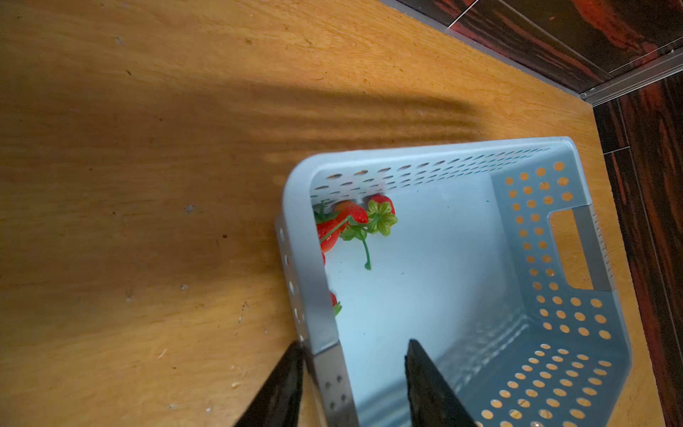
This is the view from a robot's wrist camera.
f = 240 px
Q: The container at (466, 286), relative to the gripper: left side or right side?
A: right
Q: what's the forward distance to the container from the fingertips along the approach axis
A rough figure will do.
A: around 13 cm
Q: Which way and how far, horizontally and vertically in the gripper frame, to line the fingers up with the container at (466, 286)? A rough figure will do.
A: right: 13 cm; down: 9 cm
